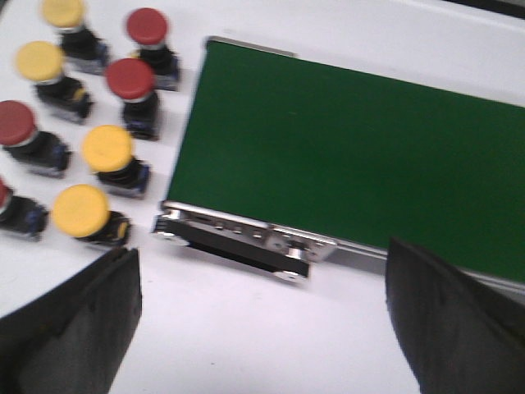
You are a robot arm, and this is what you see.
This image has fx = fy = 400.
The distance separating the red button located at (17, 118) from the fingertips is 27.7 centimeters.
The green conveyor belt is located 22.2 centimeters from the end effector's fingertips.
